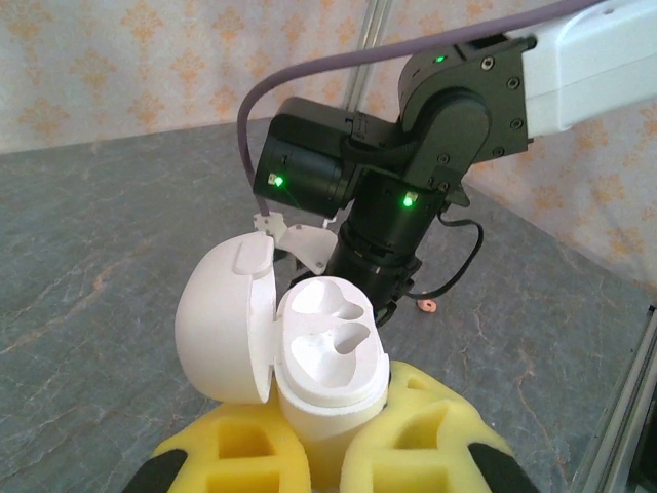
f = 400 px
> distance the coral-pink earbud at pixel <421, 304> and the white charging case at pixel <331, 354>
422 millimeters
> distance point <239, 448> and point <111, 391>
308 millimeters
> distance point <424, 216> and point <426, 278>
279 millimeters
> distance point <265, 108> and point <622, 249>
697 millimeters
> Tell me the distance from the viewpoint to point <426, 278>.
528 millimeters
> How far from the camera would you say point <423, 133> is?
220 millimeters
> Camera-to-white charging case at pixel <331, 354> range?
77 millimeters
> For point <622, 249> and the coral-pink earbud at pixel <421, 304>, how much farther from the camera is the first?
201 millimeters
